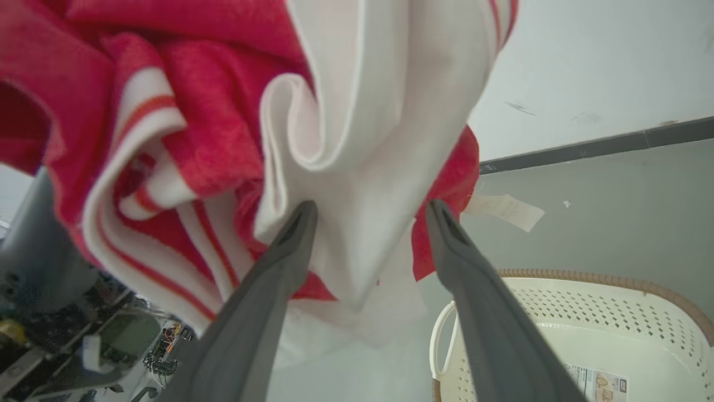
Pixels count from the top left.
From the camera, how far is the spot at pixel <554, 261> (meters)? 0.522
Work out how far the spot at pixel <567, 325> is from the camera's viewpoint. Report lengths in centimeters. 40.2
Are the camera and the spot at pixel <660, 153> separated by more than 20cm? Yep
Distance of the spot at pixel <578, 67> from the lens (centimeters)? 41.0
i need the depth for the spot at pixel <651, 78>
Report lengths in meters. 0.368
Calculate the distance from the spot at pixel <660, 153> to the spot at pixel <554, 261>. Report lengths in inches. 10.3
